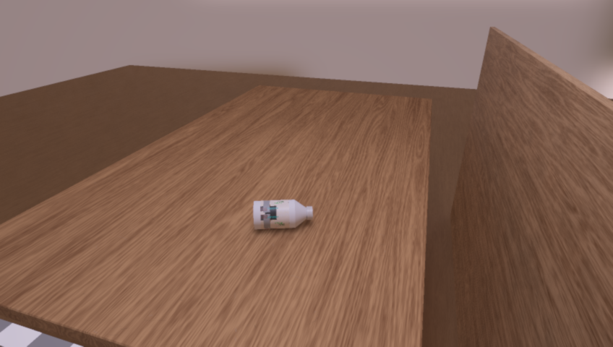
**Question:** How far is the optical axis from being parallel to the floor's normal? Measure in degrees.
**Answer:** 63

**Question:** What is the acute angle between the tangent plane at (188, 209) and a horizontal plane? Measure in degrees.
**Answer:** 0

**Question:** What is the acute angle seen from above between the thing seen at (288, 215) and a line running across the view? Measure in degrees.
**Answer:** 4

